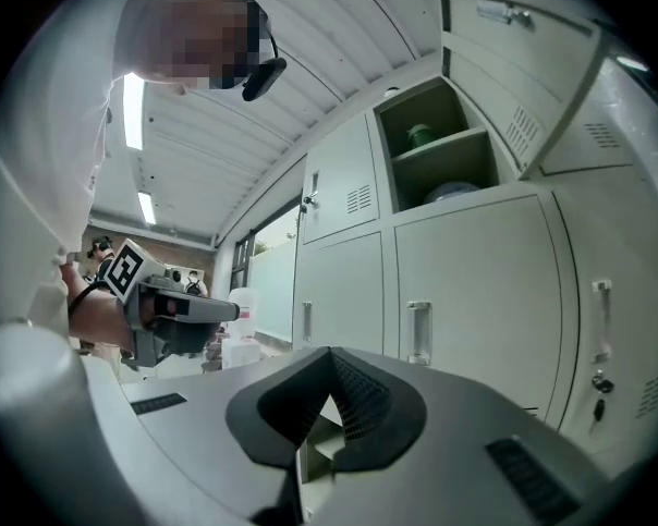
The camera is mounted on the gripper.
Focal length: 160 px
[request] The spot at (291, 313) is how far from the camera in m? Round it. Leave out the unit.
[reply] 1.83
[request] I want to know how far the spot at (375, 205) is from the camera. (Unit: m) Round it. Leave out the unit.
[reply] 0.35
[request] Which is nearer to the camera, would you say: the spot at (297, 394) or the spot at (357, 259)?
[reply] spot at (297, 394)
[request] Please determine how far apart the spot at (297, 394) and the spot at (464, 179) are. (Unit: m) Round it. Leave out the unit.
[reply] 0.63
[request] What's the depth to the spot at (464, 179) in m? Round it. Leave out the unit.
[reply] 0.39
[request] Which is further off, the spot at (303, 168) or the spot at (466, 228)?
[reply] spot at (303, 168)
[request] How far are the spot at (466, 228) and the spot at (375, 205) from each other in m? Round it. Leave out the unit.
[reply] 0.19
